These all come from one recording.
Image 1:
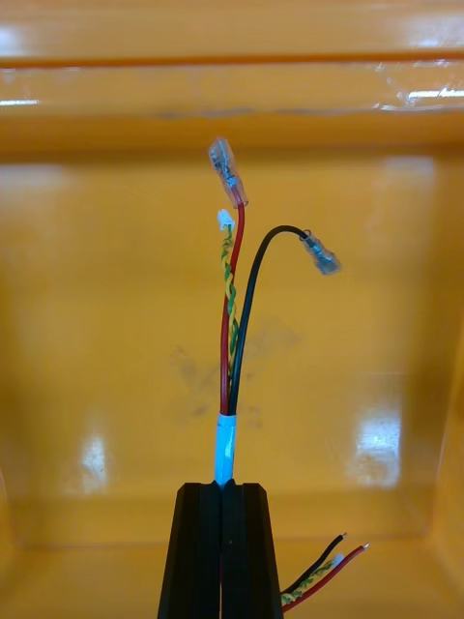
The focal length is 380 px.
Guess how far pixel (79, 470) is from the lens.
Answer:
26 centimeters
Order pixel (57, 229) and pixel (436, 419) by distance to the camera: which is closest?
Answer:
Pixel (57, 229)
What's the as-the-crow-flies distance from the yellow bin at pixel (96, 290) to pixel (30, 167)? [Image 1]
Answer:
7 centimeters
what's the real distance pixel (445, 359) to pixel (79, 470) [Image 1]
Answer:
25 centimeters
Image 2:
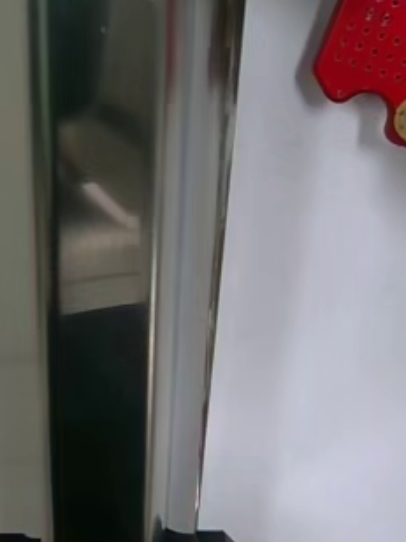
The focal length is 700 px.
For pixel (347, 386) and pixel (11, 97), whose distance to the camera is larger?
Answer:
Pixel (347, 386)
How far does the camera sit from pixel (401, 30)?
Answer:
9 centimeters
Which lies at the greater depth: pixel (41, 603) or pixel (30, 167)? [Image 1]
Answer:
Pixel (41, 603)
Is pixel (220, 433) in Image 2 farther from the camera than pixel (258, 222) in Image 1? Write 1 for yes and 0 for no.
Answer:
0
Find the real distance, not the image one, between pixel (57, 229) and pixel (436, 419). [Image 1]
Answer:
26 centimeters
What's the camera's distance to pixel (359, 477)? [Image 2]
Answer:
13 centimeters
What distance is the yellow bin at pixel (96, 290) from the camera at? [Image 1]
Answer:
22 centimeters
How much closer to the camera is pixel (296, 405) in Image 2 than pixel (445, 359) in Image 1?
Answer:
12 centimeters
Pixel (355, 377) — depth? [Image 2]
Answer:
12 centimeters
